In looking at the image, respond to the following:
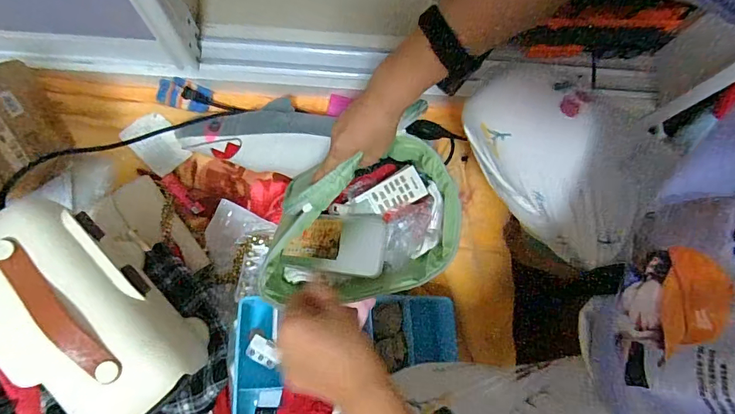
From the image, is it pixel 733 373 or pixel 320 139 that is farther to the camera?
pixel 320 139

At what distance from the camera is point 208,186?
2.266ft

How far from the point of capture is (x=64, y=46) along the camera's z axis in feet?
2.166

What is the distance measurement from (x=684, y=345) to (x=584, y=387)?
0.225 meters

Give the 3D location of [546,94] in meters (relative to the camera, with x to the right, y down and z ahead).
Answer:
(0.181, -0.113, 0.423)

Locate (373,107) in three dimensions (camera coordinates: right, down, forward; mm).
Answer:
(7, -105, 443)

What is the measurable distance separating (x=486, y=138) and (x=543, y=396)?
0.919 feet

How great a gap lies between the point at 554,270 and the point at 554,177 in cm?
32.8

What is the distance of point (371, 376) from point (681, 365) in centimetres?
20.4

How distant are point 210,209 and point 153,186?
10.1cm

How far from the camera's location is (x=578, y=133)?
0.413m

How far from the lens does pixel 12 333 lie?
13.82 inches

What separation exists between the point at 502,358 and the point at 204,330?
0.435 m

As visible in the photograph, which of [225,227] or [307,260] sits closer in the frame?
[307,260]

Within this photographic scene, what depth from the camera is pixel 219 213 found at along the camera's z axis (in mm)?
682

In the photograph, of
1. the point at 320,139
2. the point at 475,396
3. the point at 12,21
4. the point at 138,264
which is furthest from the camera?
the point at 12,21

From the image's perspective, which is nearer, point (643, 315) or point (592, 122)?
point (643, 315)

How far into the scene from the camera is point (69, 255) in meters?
0.368

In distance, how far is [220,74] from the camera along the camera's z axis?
0.698 m

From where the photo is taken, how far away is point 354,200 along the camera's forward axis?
579mm

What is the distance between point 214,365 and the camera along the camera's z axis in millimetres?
540

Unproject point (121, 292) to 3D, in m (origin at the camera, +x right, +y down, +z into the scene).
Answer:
(-0.225, 0.078, 0.382)

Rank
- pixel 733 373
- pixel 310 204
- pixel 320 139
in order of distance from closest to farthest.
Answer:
pixel 733 373 < pixel 310 204 < pixel 320 139
